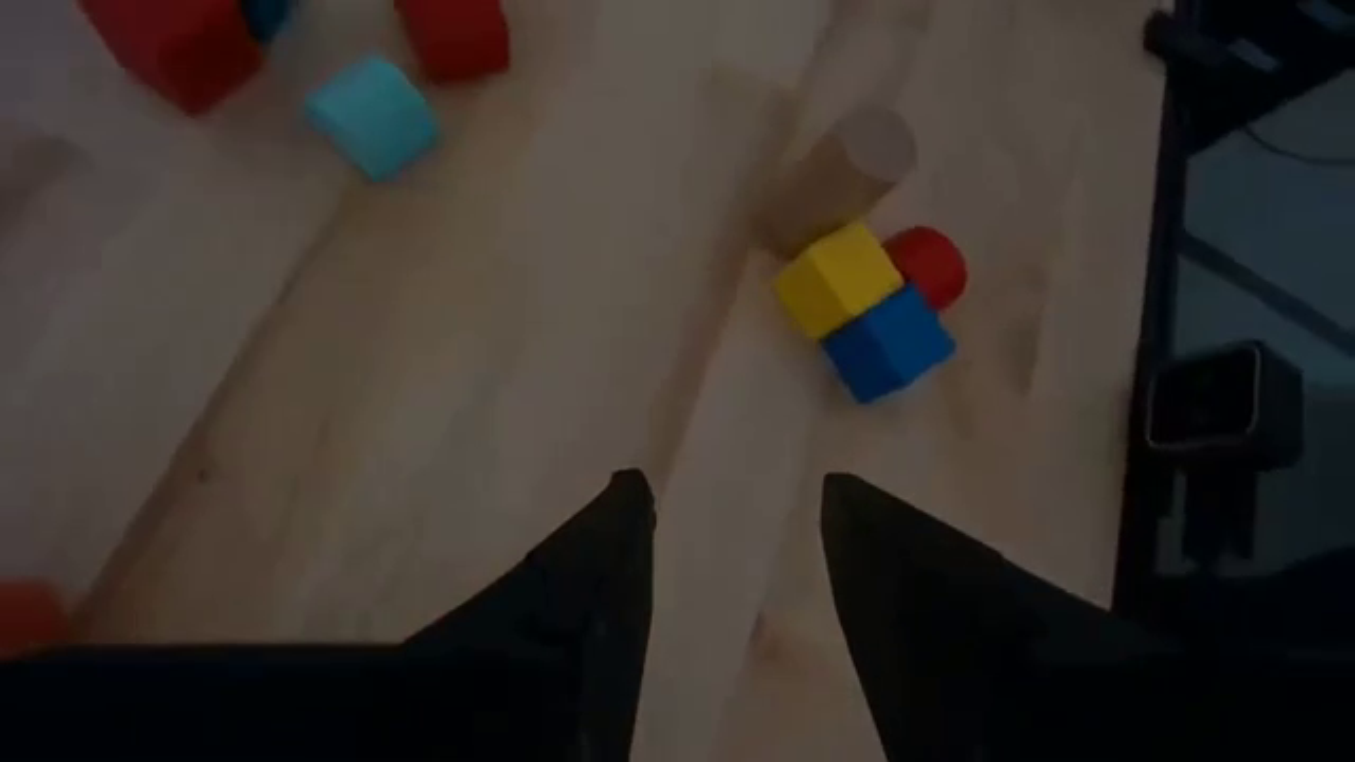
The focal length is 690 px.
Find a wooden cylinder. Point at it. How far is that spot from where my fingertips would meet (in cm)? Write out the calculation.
Where the fingertips would meet: at (746, 508), depth ≈ 11.0 cm
Wooden cylinder: at (843, 164), depth ≈ 22.8 cm
Ahead = object depth - fingertip depth = 22.8 - 11.0 = 11.8 cm
Right of the fingertips ≈ 4.4 cm
Down from the fingertips ≈ -9.4 cm
Total distance = √(ahead² + right² + down²) = √(11.8² + 4.4² + (-9.4)²) = 15.7 cm
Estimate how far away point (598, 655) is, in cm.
6.5
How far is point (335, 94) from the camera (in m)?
0.221
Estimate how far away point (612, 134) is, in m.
0.269
